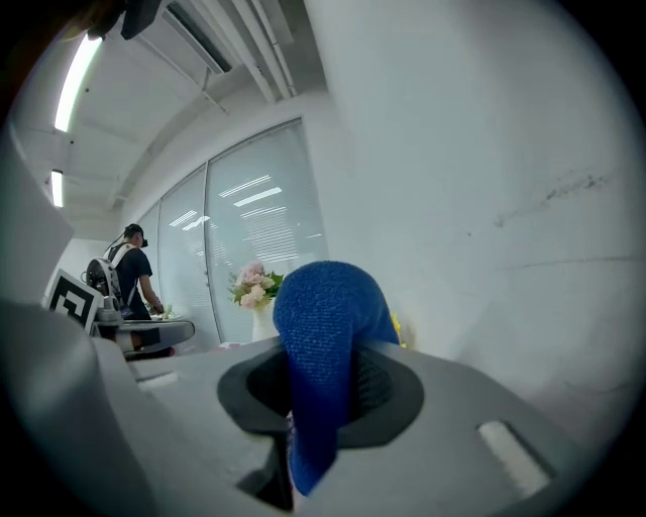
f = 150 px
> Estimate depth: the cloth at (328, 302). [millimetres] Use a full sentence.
The distance from the camera to the cloth at (328, 302) is 84 millimetres.
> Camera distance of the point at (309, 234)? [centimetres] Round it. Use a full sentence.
In this image, the depth of the point at (309, 234) is roughly 101 centimetres.
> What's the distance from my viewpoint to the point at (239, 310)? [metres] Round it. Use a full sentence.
The point at (239, 310) sits 1.08 metres from the camera.
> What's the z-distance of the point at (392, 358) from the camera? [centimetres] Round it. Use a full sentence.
From where the picture was taken, the point at (392, 358) is about 6 centimetres away.
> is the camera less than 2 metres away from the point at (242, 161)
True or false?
True.
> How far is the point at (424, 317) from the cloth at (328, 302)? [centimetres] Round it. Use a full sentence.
The distance separating the point at (424, 317) and the cloth at (328, 302) is roughly 31 centimetres.
